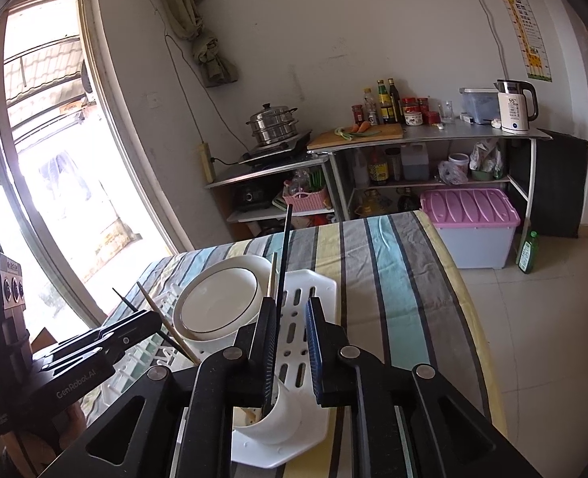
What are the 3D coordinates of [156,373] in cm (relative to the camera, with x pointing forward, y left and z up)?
(6.2, 4.4, -4.3)

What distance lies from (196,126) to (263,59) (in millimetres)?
616

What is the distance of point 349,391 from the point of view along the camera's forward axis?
6.3cm

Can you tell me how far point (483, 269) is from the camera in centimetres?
103.5

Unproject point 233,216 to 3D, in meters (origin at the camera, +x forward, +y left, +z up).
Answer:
(1.503, 0.379, 0.143)

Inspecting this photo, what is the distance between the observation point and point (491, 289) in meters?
0.917

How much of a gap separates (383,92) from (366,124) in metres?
0.260

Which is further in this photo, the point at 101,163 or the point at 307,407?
the point at 101,163

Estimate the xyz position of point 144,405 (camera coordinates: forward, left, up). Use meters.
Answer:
(0.048, 0.042, -0.047)

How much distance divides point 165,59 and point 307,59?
0.843 meters

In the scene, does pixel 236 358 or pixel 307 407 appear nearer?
pixel 236 358

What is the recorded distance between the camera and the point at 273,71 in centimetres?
128.6

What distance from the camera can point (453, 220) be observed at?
3.220ft

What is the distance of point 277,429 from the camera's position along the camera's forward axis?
0.169m

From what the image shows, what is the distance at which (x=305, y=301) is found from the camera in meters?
0.348

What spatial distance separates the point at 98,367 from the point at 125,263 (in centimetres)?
332.9

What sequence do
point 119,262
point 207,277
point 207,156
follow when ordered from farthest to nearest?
point 119,262, point 207,156, point 207,277

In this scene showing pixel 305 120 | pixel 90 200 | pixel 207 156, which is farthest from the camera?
pixel 90 200

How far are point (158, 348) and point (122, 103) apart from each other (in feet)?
3.848

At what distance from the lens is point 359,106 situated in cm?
123.5

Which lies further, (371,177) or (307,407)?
(371,177)

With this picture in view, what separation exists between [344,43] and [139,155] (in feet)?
4.190

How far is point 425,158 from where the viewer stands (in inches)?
45.30
